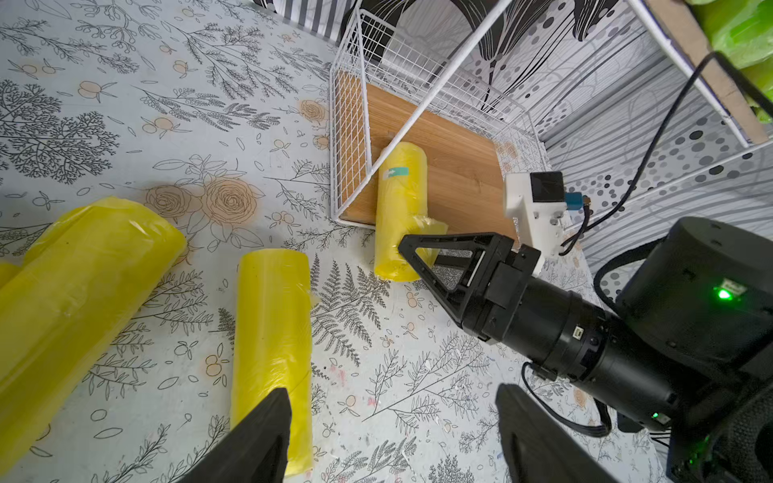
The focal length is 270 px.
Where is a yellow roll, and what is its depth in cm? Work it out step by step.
Location: (272, 349)
Edge pixels: (234, 362), (310, 362)
Size in the image = 310 - 234 = 76 px
Real size ~ 4.8 cm
Distance from the camera = focal length * real size / size in the image = 270 * 4.8 / 76 = 17.1 cm
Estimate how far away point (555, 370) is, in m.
0.19
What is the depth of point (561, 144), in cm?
67.3
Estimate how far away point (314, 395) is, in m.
0.22
